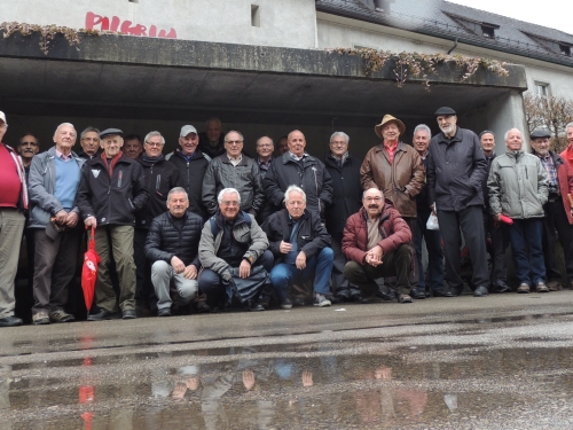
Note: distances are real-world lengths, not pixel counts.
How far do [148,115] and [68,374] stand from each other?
24.7 ft

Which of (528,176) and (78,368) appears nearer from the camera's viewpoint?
(78,368)

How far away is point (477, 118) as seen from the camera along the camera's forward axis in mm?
10720

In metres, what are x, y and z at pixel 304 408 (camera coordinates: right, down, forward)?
(0.06, 0.61, 2.07)

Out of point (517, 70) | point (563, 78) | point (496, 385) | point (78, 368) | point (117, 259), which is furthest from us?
point (563, 78)

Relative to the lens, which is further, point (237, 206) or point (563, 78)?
point (563, 78)

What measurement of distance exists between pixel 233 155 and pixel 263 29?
52.0 ft

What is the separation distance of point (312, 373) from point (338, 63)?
6746mm

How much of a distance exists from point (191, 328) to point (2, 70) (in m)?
4.58

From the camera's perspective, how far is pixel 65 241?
23.1 feet

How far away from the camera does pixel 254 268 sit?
7.11 m

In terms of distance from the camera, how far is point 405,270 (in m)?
7.24

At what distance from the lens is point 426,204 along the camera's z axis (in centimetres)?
860

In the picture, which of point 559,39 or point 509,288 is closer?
point 509,288

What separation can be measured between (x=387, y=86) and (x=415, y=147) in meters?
1.14

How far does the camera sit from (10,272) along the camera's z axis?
21.7 ft

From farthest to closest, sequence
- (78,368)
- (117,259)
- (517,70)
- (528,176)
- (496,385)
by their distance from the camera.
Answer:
(517,70) > (528,176) > (117,259) > (78,368) > (496,385)

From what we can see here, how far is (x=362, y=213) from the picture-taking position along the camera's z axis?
7.64 metres

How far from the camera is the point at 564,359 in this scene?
2765mm

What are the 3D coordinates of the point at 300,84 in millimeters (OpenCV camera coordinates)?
(202, -1838, 9224)

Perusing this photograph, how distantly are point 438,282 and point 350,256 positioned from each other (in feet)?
5.18

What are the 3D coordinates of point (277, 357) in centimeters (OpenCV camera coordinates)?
(-4, 70, 324)

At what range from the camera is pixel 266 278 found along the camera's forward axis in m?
7.15
